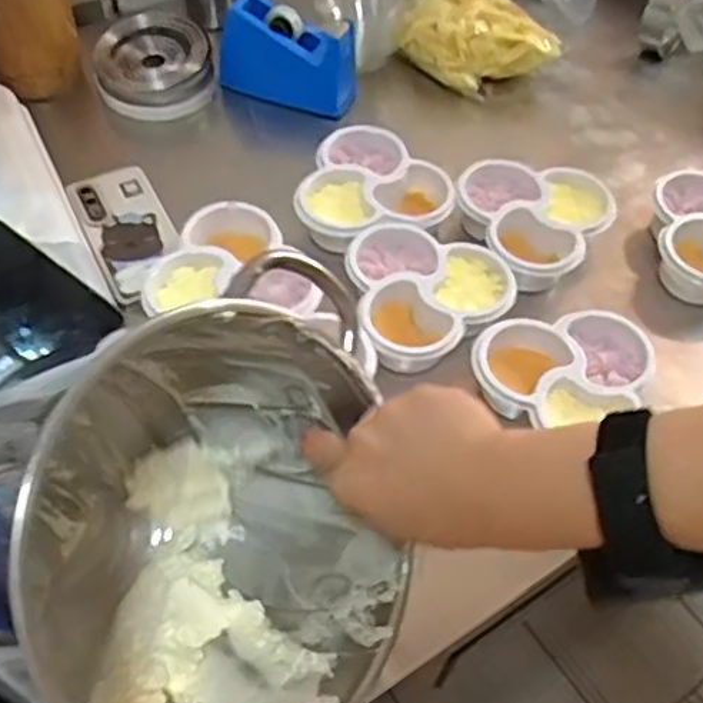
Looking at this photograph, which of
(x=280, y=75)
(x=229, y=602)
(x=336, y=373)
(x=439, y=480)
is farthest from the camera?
(x=280, y=75)

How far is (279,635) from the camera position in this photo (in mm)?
500

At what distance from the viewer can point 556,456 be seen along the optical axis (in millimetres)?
354

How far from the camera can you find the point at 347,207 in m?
0.75

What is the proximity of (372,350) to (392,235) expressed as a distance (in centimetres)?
12.4

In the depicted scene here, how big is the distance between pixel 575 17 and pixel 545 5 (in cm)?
4.2

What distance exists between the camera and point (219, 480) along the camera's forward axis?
1.803ft

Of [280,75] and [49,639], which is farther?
[280,75]

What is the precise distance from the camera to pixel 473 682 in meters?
1.26

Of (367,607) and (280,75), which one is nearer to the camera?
(367,607)

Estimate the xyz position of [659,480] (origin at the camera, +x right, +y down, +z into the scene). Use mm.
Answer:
(125, 52, 328)

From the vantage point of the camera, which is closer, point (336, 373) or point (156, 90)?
point (336, 373)

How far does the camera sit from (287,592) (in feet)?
1.72

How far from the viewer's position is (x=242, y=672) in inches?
19.34

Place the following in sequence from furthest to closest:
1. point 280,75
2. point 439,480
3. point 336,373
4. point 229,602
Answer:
point 280,75, point 229,602, point 336,373, point 439,480

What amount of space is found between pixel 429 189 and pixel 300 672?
47.0cm

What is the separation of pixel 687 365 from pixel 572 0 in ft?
1.71

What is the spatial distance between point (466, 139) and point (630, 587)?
0.63 metres

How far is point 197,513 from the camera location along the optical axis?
56.0 cm

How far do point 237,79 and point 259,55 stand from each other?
1.60 inches

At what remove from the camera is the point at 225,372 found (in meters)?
0.52

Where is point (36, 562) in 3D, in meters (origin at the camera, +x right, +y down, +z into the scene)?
(-0.200, 0.134, 0.510)

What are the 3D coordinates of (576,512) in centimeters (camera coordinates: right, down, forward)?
(9.7, 6.9, 34.9)
